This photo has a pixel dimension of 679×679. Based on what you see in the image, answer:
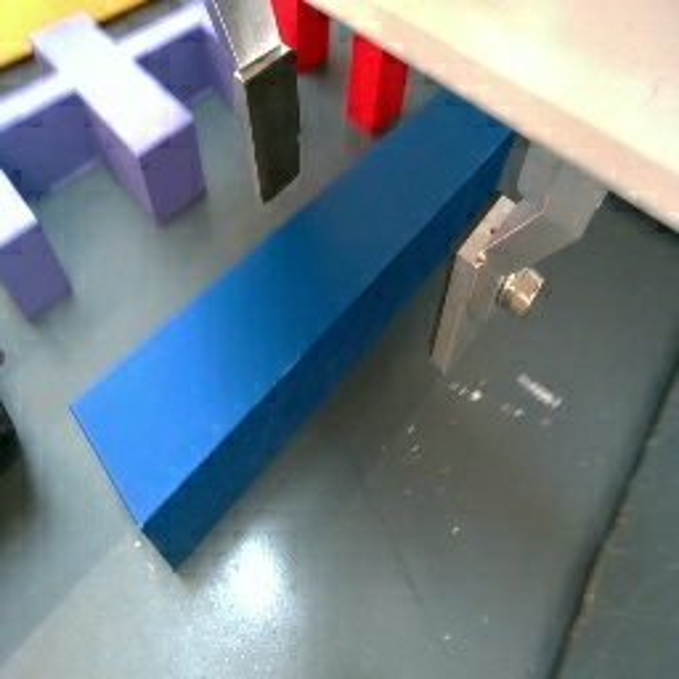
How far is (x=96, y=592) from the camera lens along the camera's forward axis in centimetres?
13.0

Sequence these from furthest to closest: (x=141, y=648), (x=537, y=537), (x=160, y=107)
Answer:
(x=160, y=107), (x=537, y=537), (x=141, y=648)

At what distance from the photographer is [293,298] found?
0.139m

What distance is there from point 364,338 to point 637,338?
130mm

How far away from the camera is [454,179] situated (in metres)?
0.172

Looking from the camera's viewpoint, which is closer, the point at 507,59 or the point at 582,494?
the point at 507,59

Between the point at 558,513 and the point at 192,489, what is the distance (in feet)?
0.423

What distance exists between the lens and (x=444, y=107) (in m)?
0.195

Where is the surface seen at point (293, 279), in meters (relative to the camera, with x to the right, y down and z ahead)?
(-0.013, -0.015, 0.143)

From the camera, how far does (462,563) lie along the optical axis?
142 millimetres

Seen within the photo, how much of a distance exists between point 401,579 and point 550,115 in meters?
0.116

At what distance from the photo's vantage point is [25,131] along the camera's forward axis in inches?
7.36

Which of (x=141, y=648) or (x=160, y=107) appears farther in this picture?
(x=160, y=107)

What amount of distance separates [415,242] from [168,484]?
107mm

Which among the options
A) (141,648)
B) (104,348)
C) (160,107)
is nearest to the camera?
(141,648)

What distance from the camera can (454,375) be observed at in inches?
6.86

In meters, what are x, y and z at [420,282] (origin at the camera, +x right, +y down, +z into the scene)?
(0.041, -0.019, 0.190)

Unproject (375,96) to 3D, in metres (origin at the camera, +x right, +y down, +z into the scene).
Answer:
(0.024, -0.101, 0.228)

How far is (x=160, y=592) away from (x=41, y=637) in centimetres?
3.4

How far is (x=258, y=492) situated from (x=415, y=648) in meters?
0.064

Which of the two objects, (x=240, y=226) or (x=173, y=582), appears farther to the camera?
(x=240, y=226)

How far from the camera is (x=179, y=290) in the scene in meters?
0.184

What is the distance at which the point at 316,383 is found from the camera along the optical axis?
15.0 centimetres
